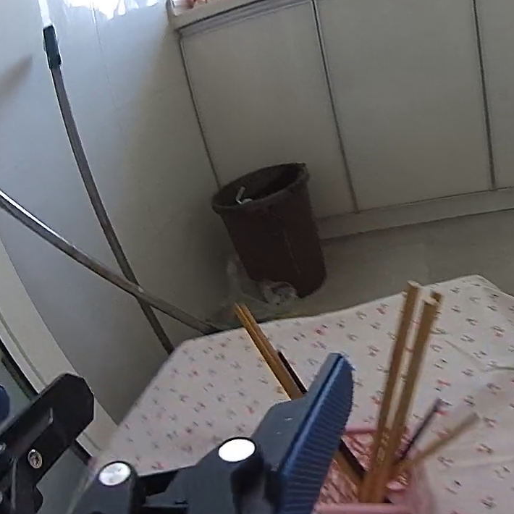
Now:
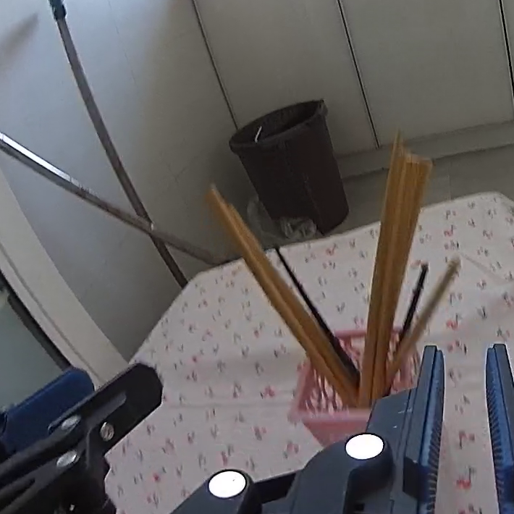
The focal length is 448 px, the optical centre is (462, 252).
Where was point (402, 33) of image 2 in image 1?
[386, 100]
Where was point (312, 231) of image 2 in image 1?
[292, 296]
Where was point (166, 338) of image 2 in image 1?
[157, 405]
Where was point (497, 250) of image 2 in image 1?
[481, 337]
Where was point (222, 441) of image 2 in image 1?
out of view
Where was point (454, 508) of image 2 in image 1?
out of view
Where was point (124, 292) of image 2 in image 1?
[108, 348]
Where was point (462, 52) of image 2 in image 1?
[443, 121]
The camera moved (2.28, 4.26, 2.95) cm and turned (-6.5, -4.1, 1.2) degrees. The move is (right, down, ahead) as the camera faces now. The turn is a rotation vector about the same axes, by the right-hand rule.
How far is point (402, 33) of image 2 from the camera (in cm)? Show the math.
Match in image 1: (386, 100)
Lens distortion: too large to triangulate
Estimated depth ~ 104.9 cm
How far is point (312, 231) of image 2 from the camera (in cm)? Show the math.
Match in image 1: (292, 296)
Lens distortion: too large to triangulate
Estimated depth ~ 98.7 cm
